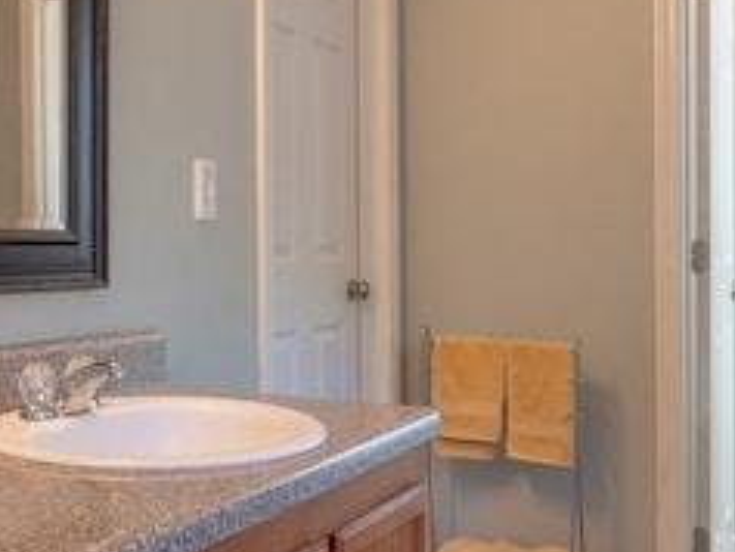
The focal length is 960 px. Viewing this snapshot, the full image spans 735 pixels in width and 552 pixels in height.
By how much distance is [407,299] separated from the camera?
9.41 feet

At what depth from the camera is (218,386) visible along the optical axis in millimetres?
1890

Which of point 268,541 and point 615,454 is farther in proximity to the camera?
point 615,454

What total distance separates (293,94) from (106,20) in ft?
2.90

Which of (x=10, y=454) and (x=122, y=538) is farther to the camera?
(x=10, y=454)

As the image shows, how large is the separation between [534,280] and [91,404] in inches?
65.8

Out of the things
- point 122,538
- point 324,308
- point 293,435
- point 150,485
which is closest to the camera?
point 122,538

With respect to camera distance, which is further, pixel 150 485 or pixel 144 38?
pixel 144 38

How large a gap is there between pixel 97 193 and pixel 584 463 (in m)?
1.69

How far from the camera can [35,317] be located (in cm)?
140

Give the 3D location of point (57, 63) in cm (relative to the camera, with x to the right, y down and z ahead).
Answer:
(-49, -33, 144)

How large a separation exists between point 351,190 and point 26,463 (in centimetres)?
181

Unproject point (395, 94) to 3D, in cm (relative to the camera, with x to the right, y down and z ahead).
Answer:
(6, -52, 279)

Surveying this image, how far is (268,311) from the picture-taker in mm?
2077

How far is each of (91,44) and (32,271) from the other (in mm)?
385

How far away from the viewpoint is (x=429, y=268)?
2.85 m

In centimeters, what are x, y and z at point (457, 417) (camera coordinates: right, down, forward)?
(21, 37, 266)

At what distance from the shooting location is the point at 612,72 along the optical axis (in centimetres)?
265

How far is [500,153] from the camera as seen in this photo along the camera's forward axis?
2768mm

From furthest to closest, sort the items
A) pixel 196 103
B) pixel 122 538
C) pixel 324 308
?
1. pixel 324 308
2. pixel 196 103
3. pixel 122 538

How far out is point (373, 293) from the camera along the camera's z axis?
277cm

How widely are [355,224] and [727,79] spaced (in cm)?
118

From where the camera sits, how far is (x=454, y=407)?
2.67 m
